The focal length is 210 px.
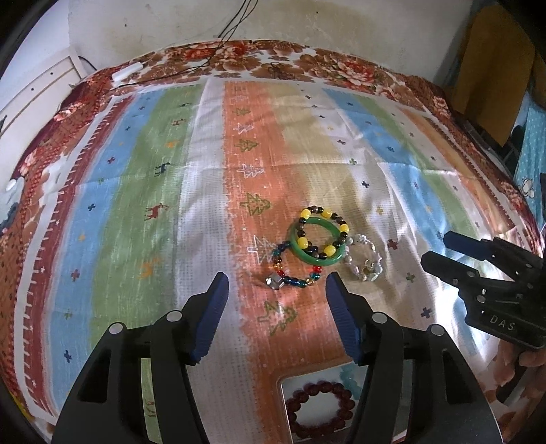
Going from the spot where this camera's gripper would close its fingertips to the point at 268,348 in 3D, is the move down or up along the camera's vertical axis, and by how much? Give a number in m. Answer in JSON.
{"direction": "down", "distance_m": 0.091}

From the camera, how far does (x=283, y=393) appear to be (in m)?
0.158

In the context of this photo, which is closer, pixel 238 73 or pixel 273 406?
pixel 273 406

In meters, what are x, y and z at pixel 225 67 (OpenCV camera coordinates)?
(-0.185, -0.573, 0.583)

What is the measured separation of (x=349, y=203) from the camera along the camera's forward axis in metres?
0.310

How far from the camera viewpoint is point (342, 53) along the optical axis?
0.720m

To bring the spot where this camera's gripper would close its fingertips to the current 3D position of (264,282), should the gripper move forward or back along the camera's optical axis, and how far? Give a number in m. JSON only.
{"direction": "forward", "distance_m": 0.098}

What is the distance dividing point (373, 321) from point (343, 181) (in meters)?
0.294

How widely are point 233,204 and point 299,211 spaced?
0.091 metres

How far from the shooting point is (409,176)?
14.69 inches

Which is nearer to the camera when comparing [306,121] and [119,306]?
[119,306]

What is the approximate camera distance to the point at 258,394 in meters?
0.156

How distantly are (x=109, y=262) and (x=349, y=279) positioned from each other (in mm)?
308

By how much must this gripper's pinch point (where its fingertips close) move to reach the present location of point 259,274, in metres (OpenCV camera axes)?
(-0.019, 0.020, 0.102)

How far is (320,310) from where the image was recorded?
217 millimetres

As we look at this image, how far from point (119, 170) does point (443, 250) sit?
59.7 centimetres

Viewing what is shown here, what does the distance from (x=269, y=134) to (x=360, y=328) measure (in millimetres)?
386

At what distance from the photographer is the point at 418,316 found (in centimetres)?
20.9

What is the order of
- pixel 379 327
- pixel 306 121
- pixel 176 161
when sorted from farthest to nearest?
pixel 306 121, pixel 176 161, pixel 379 327

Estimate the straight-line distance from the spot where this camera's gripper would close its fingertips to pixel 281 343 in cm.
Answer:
10.8

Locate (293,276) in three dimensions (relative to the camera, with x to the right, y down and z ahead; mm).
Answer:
(20, 59, 239)

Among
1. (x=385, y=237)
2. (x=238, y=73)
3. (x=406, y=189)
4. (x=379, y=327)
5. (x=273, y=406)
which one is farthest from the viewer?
(x=238, y=73)

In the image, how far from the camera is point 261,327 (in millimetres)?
200

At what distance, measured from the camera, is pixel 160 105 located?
0.418m

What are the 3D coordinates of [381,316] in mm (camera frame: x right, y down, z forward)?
(43, 37, 73)

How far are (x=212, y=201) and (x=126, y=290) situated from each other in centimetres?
16.4

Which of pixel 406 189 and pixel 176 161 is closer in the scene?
pixel 176 161
